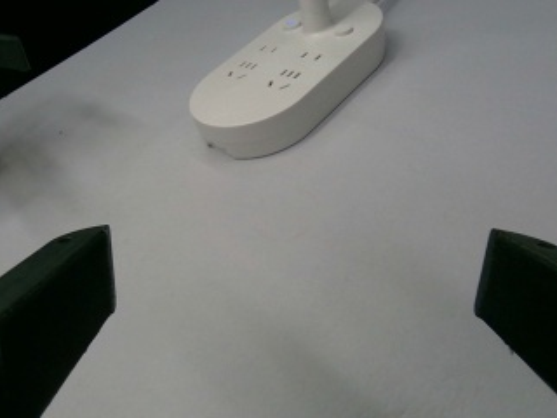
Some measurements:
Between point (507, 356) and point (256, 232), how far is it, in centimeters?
13.1 centimetres.
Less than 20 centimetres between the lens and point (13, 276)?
Yep.
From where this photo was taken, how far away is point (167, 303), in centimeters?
20.6 centimetres.
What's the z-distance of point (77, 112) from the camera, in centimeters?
39.0 centimetres.
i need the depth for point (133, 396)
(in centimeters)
17.7 centimetres.
